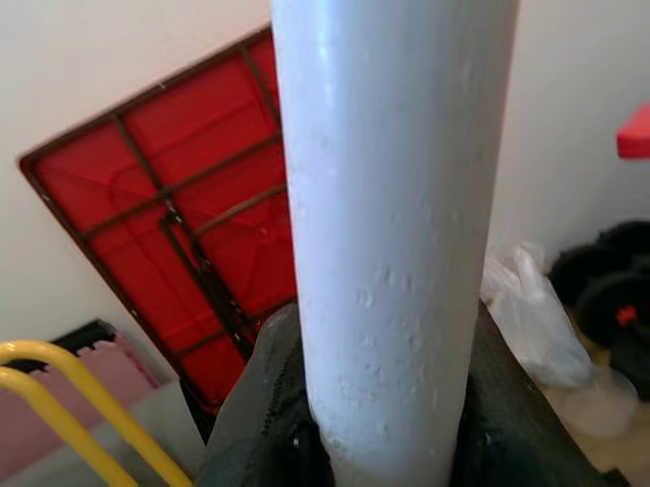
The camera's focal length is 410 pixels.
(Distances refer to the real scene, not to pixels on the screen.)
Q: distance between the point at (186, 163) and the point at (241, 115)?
Measured point to point, the point at (186, 163) and the point at (241, 115) are 6.7 inches apart.
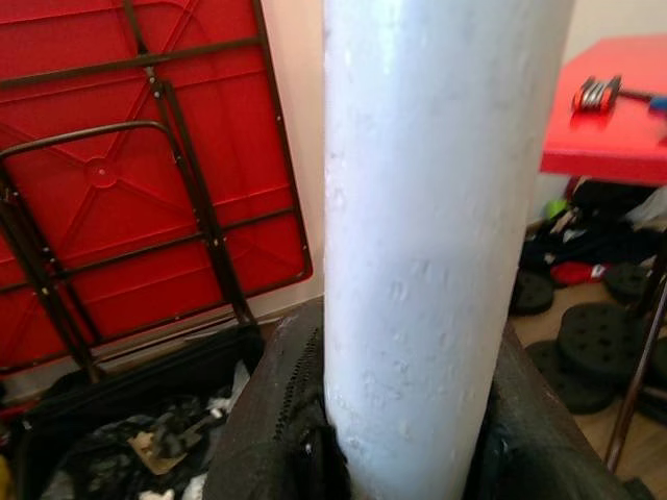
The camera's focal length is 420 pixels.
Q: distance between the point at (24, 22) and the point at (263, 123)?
Measured point to point, the point at (24, 22) and the point at (263, 123) are 18.2 inches apart.
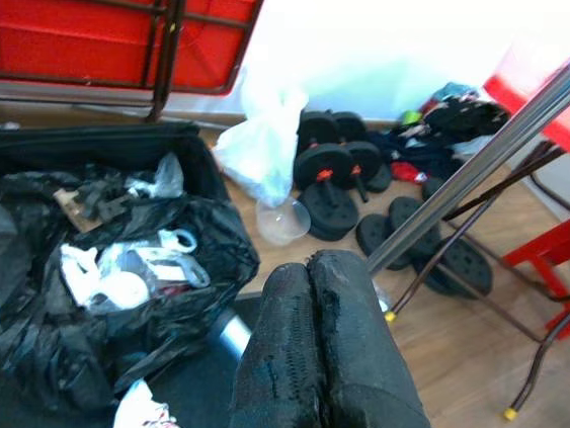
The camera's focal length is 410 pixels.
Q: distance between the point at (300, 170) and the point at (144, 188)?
Measured point to point, the point at (300, 170) and the point at (144, 188) are 19.3 inches apart.
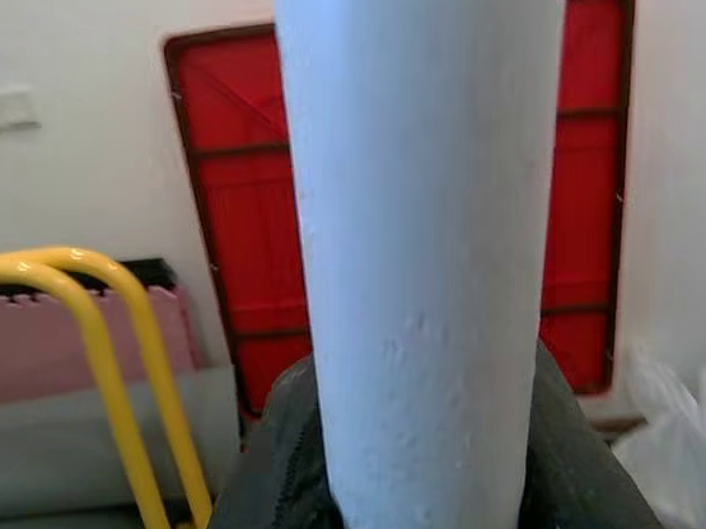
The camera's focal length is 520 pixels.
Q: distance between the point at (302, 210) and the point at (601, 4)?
Measured point to point, the point at (302, 210) and the point at (601, 4) are 39.1 inches apart.
